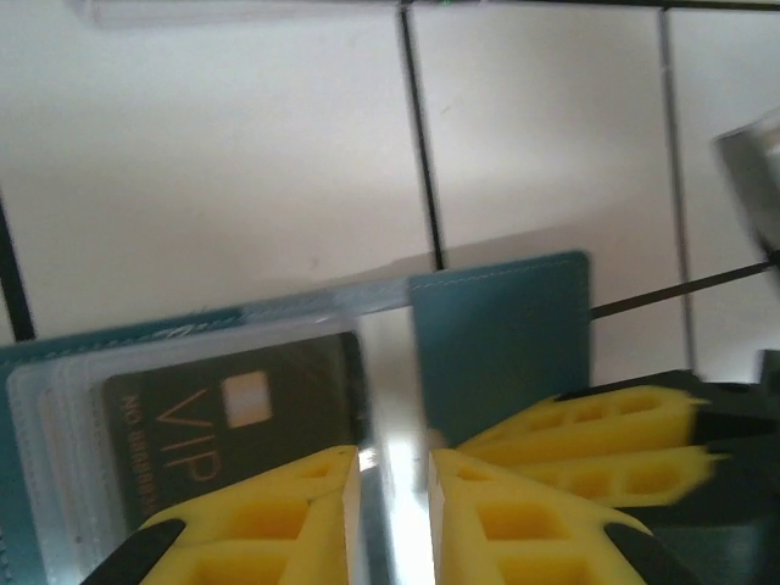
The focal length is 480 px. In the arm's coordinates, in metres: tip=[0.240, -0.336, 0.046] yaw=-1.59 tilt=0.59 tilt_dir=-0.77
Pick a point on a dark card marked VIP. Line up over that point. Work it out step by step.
Dark card marked VIP: pixel (232, 414)
Spot straight below the gripper: (349, 431)
Offset right in the picture ~ -0.027 m
Offset up in the picture ~ 0.007 m
Picture right, in the arm's axes = (cos(yaw), sin(yaw)) = (cos(-1.59), sin(-1.59)) = (-0.019, -1.000)
Picture up, in the arm's axes = (-sin(yaw), cos(yaw)) = (1.000, -0.019)
Move = offset right * picture right + offset up * picture up = -0.027 * (-0.019, -1.000) + 0.007 * (1.000, -0.019) = (0.008, 0.027) m
Target = tip + move = (0.240, -0.336) + (0.008, 0.027) = (0.248, -0.309) m
Length of the move = sqrt(0.008**2 + 0.027**2) = 0.028 m
Lined up to begin with (within 0.02 m)? 0.028 >= 0.02, so no
